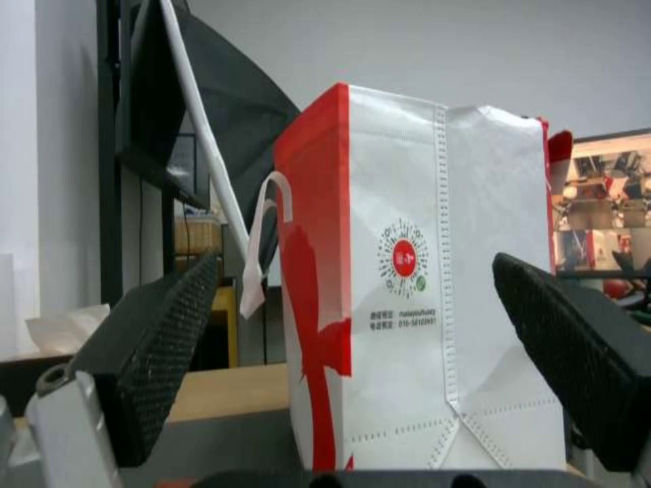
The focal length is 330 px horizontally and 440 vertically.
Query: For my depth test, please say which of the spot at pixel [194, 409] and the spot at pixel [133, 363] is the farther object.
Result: spot at pixel [194, 409]
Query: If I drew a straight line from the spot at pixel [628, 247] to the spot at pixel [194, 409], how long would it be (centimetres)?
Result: 129.1
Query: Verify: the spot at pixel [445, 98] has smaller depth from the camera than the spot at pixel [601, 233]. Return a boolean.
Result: False
